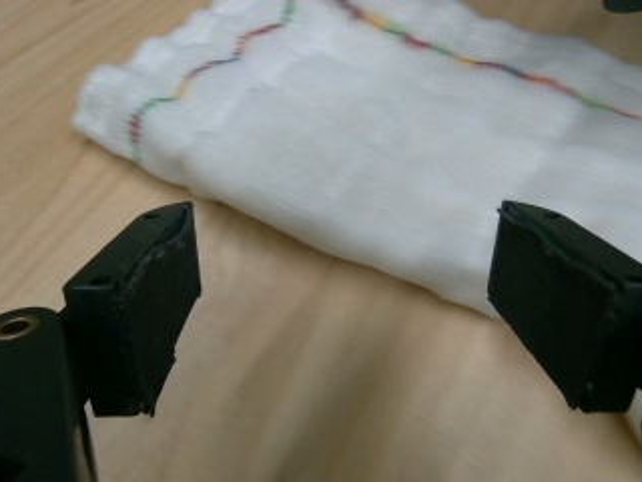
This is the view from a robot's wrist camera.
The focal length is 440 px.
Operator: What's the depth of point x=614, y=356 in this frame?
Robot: 7 cm, roughly.
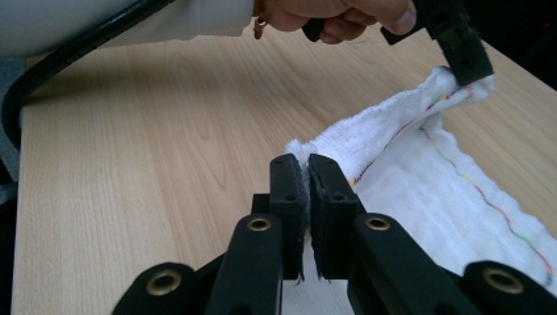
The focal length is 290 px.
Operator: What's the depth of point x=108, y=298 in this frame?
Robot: 16 cm, roughly.
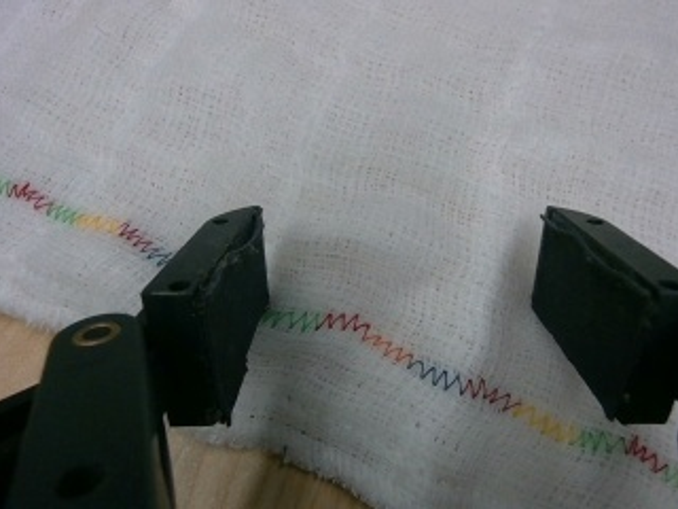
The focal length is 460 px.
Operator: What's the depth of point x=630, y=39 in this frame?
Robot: 13 cm, roughly.
